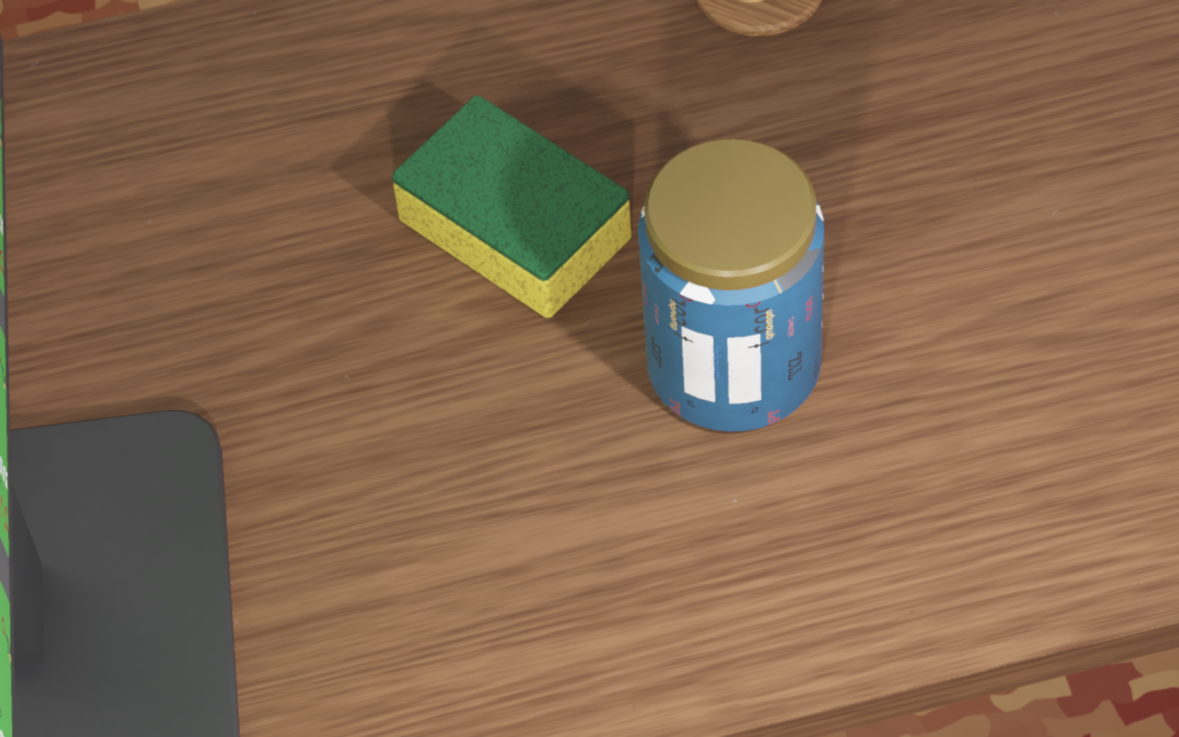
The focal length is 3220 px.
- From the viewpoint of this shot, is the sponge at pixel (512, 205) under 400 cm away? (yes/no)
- yes
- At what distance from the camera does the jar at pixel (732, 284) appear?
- That's 150 cm.
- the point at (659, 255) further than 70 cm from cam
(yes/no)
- yes
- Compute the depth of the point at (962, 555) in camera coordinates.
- The camera is 156 cm from the point at (962, 555).
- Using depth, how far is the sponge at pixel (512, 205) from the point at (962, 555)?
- roughly 29 cm
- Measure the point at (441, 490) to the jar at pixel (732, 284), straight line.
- About 20 cm apart.
